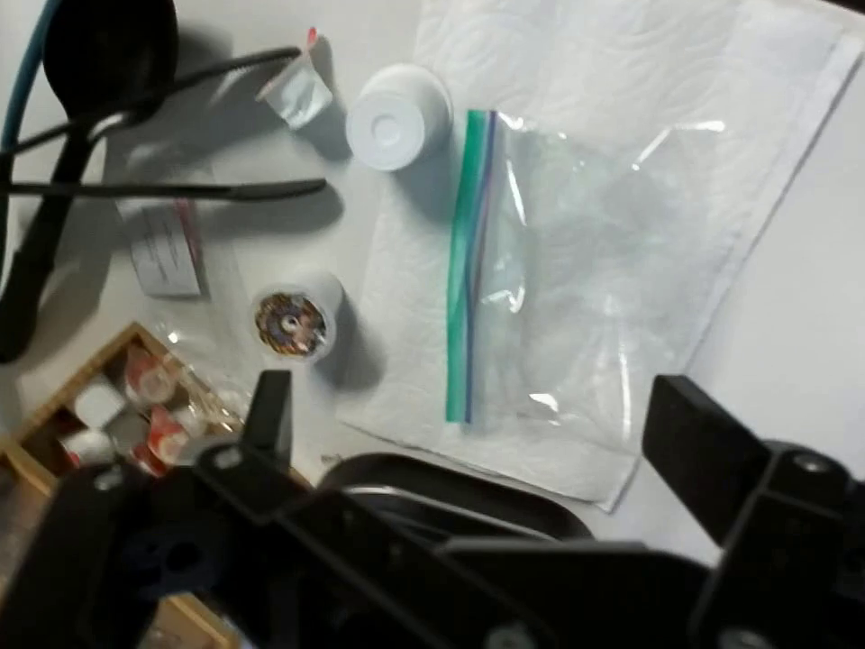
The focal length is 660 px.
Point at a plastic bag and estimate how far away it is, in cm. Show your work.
Position in the image: (596, 258)
Opposite edges: (452, 265), (722, 291)
Apparent size = sqrt((722 - 452)**2 + (291 - 265)**2) = 271 px
True size ~ 13.9 cm
Depth = focal length * true size / apparent size = 660 * 13.9 / 271 = 33.9 cm
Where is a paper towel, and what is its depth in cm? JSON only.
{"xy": [609, 68], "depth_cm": 30.6}
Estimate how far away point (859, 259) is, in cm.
32.0
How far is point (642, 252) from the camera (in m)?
0.340
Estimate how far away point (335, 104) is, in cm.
34.4
